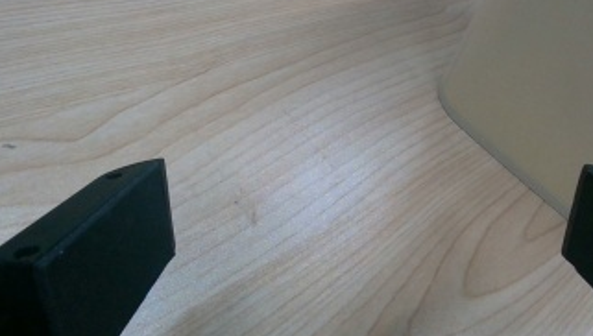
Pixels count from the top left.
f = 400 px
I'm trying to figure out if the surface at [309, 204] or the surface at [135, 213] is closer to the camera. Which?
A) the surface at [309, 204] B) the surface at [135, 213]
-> B
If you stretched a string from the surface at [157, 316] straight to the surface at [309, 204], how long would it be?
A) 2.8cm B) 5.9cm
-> B
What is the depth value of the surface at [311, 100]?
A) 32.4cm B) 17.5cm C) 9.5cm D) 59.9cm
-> B
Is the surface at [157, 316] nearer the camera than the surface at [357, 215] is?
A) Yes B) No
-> A
